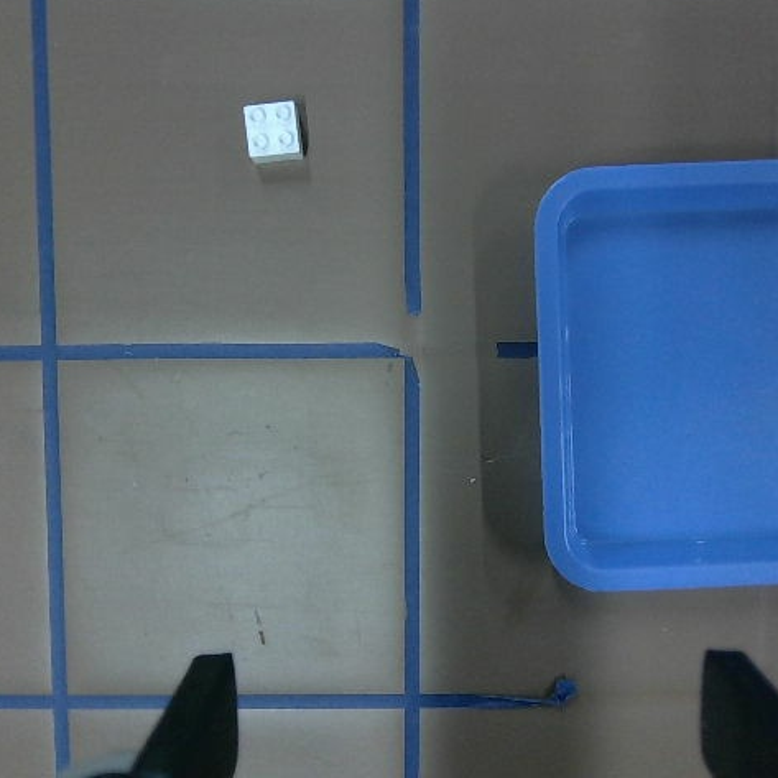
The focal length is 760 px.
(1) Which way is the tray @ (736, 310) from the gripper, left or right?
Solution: right
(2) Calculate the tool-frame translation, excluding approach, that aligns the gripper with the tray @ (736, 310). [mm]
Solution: right 198 millimetres, up 68 millimetres
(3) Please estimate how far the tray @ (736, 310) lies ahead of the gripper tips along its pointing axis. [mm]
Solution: roughly 356 millimetres
